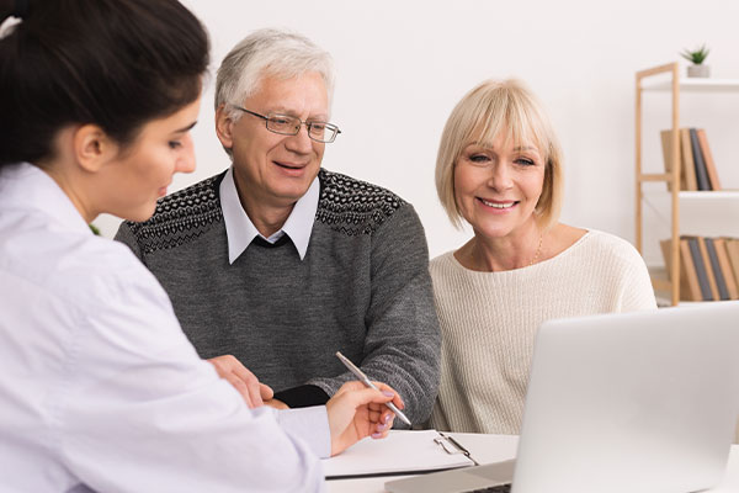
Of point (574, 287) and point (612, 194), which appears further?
point (612, 194)

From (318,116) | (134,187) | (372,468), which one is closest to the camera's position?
(134,187)

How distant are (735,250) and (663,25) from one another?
113 cm

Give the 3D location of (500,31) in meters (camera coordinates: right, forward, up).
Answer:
(0.61, 3.94, 1.00)

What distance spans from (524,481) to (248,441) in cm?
36

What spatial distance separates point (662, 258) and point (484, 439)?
291cm

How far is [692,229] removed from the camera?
409cm

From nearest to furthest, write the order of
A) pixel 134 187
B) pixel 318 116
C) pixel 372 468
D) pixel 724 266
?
pixel 134 187
pixel 372 468
pixel 318 116
pixel 724 266

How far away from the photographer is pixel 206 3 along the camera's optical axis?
3.69 meters

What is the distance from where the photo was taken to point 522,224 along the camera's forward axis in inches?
81.7

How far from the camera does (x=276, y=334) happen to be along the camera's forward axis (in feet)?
6.31

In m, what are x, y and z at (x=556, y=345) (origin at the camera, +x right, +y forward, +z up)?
(0.22, 1.00, -0.12)

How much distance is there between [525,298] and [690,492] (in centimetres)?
86

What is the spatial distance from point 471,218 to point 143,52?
1261 mm

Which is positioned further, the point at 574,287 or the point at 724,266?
the point at 724,266

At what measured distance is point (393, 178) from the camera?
3.88 meters

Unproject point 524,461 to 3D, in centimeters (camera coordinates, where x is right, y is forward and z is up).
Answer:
(19, 104, -26)

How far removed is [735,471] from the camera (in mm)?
1332

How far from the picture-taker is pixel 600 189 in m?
4.06

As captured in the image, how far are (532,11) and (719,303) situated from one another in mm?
3085

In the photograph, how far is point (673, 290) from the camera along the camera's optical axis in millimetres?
3768

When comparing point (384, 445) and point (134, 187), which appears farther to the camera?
point (384, 445)

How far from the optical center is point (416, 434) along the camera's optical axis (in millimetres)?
1477
